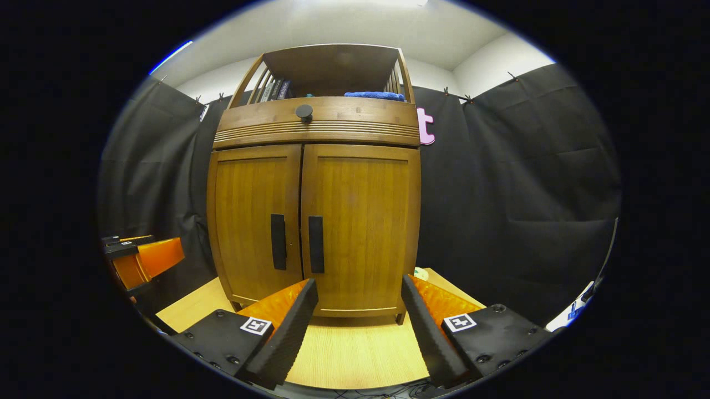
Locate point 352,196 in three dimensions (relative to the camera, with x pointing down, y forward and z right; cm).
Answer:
(-1.9, 40.7, -0.9)

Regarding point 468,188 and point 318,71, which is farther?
point 468,188

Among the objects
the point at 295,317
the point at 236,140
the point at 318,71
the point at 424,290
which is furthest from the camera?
the point at 318,71

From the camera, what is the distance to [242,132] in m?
0.376

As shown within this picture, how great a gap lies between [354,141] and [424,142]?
2.705ft

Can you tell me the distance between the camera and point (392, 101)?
41.5 cm

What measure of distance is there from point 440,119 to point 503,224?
2.967ft

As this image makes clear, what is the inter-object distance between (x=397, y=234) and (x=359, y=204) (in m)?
0.126

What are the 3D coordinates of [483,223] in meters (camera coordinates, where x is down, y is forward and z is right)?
(0.145, 0.951, 0.845)

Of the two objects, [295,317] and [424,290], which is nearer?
[295,317]

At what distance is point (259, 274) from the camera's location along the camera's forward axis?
1.310 ft

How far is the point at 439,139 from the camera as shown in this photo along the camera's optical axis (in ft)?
3.423

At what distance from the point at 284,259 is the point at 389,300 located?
316 mm

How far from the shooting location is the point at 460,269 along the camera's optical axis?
1.044 m

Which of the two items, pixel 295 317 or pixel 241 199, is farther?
pixel 241 199

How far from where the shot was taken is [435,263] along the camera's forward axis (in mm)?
1078

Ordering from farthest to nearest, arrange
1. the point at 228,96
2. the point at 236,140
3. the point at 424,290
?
the point at 228,96, the point at 236,140, the point at 424,290

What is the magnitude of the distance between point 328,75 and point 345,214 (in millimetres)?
750

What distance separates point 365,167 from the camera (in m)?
0.406

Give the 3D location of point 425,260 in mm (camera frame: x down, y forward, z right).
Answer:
(434, 1086, 471)

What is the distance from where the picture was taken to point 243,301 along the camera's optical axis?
15.70 inches

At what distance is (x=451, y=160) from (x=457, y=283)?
3.307ft

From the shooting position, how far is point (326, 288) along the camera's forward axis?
42.0cm
